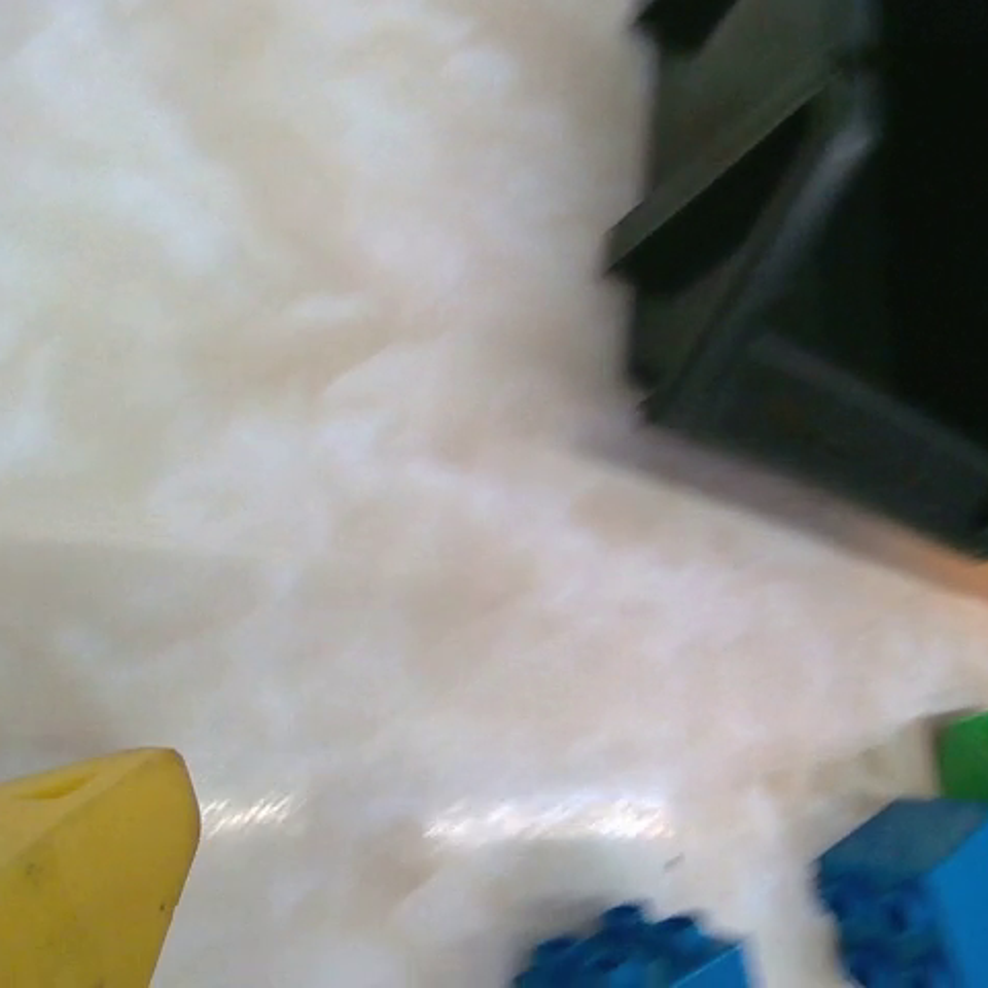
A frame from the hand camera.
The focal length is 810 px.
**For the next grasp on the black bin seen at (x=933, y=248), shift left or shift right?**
Right

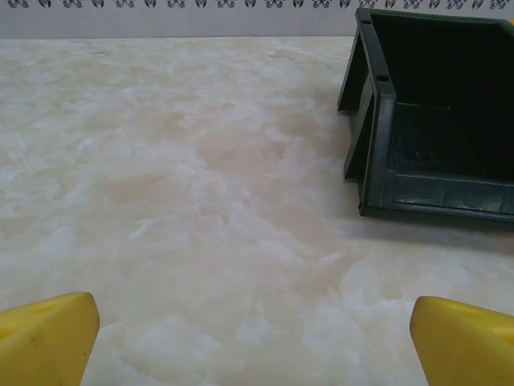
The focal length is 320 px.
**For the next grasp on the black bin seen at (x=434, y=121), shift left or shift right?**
Right

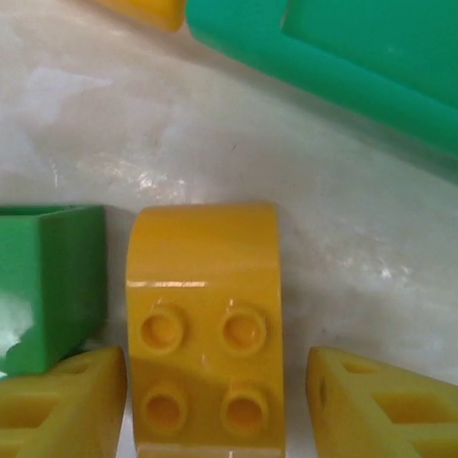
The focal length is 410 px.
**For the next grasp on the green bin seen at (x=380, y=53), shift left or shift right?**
Right

